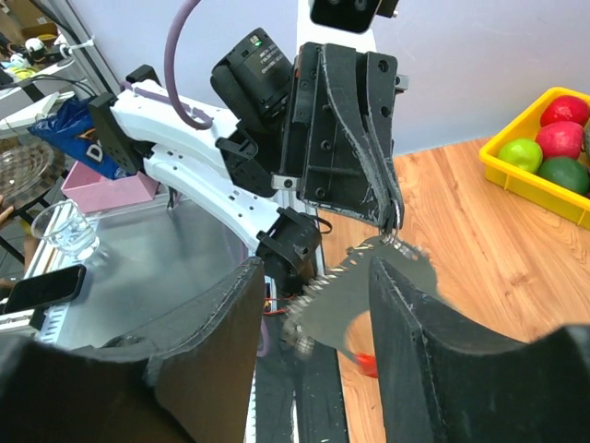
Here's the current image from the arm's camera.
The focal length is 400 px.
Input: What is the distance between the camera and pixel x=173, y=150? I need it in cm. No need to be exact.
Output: Depth: 54 cm.
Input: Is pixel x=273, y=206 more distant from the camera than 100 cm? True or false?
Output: False
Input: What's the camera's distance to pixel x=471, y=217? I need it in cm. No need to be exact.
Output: It's 65 cm away.
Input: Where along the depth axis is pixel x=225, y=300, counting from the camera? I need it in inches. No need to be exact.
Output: 4 in.
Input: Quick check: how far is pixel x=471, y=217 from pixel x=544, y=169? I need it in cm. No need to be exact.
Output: About 14 cm, straight-line.
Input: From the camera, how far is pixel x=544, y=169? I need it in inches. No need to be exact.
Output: That's 24 in.
